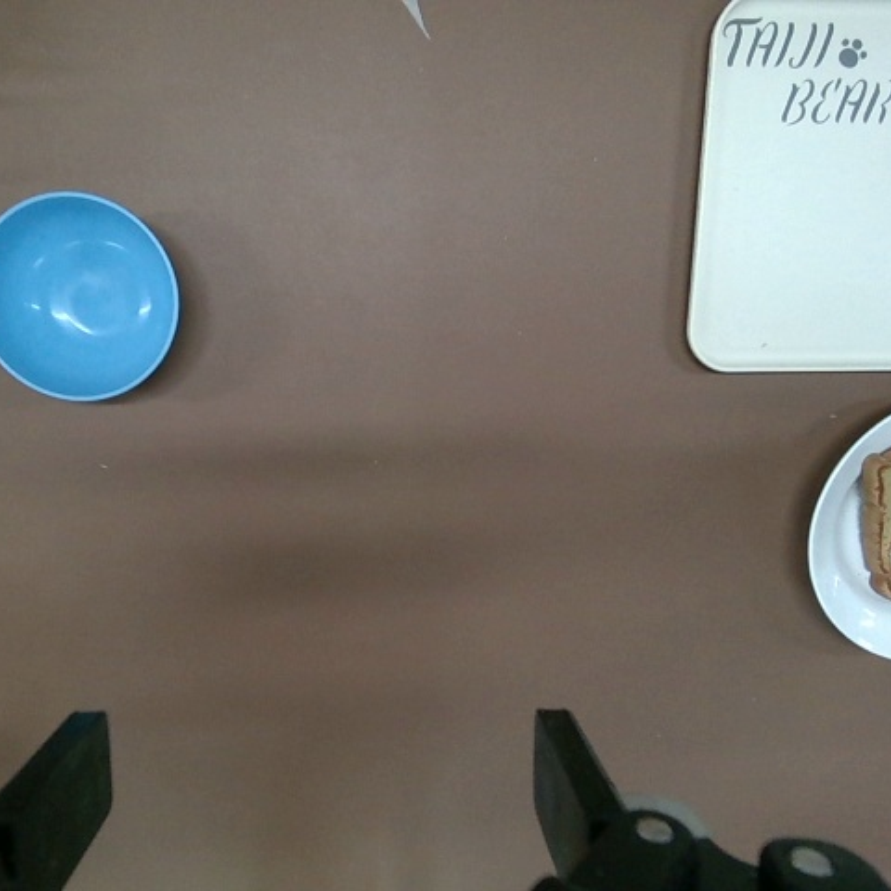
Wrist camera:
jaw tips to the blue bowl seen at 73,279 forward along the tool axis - 13.9 inches
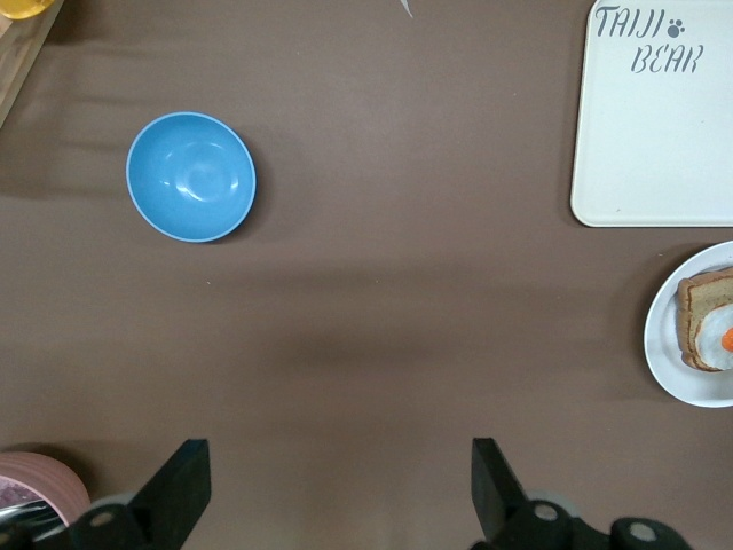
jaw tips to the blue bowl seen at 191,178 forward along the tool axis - 13.9 inches
